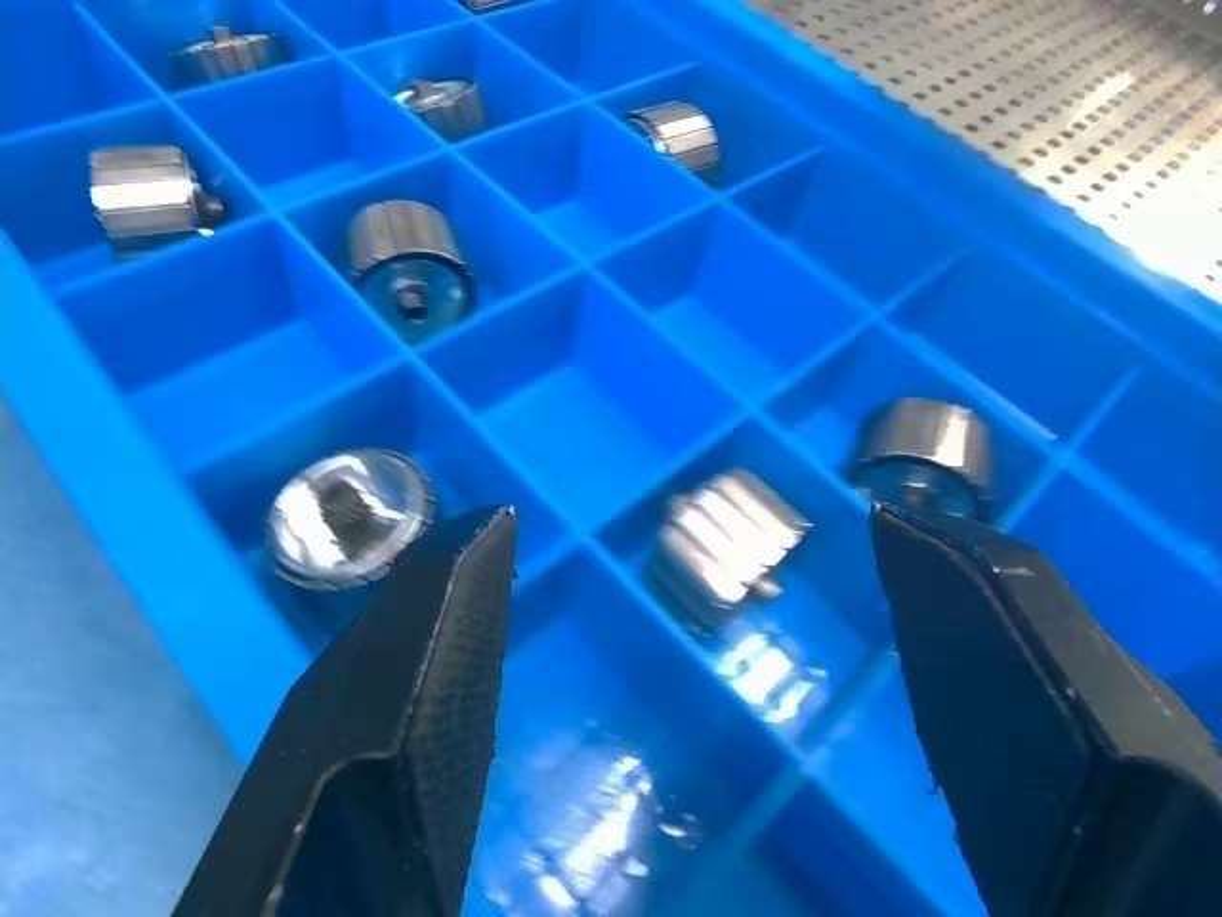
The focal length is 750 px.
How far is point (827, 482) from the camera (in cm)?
16.7
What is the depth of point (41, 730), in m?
0.14
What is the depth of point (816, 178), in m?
0.24
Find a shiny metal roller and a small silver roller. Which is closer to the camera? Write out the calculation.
Shiny metal roller: at (927, 457), depth ~ 17.6 cm
Small silver roller: at (226, 56), depth ~ 23.3 cm
Comparison: 17.6 < 23.3
Answer: shiny metal roller
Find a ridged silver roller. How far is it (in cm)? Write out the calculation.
Pixel: (680, 132)
Endpoints: (655, 107), (719, 171)
Span in pixels = sqrt((719 - 655)**2 + (171 - 107)**2) = 91 px
True span ~ 2.8 cm
Depth = focal length * true span / span in pixels = 750 * 2.8 / 91 = 23.1 cm
